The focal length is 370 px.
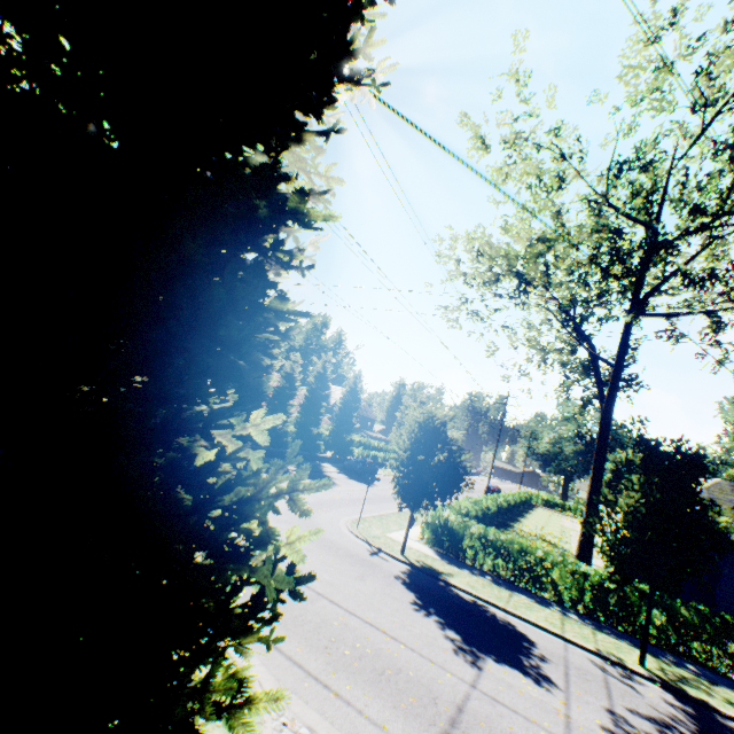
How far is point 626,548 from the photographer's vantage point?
11523mm

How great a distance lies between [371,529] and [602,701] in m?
10.2

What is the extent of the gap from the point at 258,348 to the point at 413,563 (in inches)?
809

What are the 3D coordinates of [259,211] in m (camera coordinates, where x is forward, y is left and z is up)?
(2.92, 0.85, 1.24)

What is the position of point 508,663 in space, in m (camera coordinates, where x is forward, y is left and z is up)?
(9.12, -3.52, -7.36)

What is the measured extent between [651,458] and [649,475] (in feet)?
3.70

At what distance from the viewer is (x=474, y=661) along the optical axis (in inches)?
345

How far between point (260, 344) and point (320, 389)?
29.5ft

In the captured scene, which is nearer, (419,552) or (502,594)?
(502,594)

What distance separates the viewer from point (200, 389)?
3.32 metres

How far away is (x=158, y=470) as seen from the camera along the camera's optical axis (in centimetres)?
251

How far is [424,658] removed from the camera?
326 inches

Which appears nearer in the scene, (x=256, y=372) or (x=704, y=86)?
(x=256, y=372)

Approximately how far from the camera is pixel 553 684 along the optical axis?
28.7 feet

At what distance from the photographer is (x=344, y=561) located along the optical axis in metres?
12.7

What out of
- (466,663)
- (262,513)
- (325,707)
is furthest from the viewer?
(466,663)

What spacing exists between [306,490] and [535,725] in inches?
342

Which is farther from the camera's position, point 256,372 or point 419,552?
point 419,552

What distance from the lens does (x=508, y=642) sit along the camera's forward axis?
1022 centimetres

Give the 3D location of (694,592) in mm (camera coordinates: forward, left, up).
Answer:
(19391, -17300, -11907)

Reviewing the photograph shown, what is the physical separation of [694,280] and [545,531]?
2653 centimetres

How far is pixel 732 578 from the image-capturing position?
18688mm

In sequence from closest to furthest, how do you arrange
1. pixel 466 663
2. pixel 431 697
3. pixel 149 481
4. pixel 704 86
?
pixel 149 481 → pixel 431 697 → pixel 466 663 → pixel 704 86
